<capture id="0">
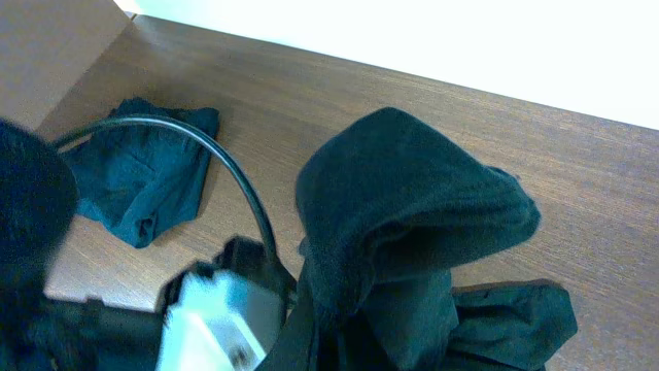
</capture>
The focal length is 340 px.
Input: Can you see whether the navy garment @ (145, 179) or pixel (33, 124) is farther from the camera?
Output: pixel (33, 124)
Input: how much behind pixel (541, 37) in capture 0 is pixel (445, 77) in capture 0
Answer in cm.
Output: 13.5
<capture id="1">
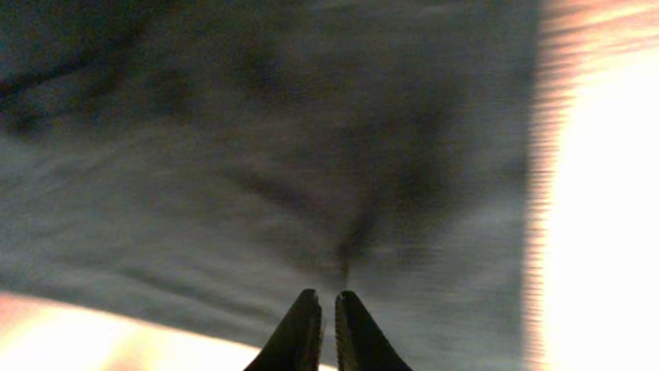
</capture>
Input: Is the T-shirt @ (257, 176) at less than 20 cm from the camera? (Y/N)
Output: Y.
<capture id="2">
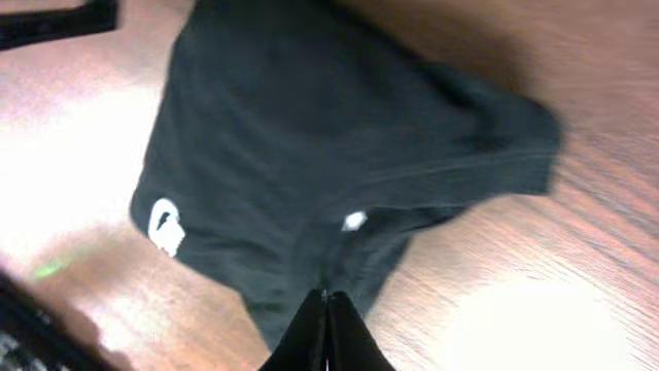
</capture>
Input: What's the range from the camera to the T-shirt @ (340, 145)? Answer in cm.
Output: 18.2
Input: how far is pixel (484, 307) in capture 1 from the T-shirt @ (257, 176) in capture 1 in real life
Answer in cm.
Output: 7.6
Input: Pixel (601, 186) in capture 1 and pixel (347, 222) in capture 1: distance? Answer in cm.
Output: 5.9
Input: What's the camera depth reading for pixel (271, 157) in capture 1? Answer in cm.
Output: 9.4
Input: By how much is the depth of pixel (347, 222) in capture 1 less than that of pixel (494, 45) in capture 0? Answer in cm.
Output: 35.1
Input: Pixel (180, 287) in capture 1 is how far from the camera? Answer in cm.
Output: 15.0
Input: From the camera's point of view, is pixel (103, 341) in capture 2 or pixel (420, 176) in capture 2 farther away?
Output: pixel (103, 341) in capture 2
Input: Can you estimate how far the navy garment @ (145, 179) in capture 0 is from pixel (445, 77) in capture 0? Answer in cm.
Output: 54.0
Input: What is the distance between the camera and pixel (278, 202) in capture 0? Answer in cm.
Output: 52.4
